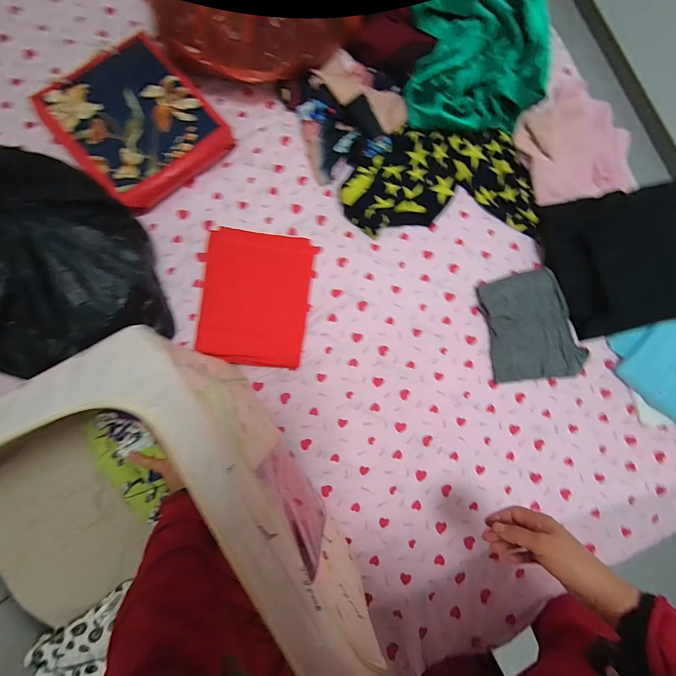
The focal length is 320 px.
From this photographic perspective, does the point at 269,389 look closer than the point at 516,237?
Yes

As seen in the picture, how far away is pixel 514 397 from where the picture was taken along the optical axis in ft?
2.153

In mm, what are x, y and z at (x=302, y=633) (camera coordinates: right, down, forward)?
(-32, 269, 292)

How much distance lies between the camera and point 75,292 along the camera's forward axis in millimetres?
476

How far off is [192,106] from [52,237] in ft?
1.211

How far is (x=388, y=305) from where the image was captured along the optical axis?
656mm

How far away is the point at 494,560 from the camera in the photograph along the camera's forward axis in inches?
23.14

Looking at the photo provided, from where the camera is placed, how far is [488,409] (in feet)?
2.129

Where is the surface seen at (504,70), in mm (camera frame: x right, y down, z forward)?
(325, -522, 625)

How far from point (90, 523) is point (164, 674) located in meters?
0.323

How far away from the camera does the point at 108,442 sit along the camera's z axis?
483 mm

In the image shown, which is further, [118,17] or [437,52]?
[118,17]

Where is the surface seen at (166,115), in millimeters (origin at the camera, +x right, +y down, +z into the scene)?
(-328, -425, 615)

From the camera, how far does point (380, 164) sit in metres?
0.670

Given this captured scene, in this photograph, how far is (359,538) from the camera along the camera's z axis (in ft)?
1.930

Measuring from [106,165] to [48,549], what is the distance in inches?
24.89

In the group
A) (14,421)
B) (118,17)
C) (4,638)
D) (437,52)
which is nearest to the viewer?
(14,421)

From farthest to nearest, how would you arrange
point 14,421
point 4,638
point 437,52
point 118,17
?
point 118,17 > point 437,52 > point 4,638 > point 14,421

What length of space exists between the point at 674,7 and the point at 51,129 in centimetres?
225.7

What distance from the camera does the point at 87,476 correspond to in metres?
0.476

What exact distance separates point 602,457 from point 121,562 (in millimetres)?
861

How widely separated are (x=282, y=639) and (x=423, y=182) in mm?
742

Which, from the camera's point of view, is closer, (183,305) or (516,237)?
(183,305)
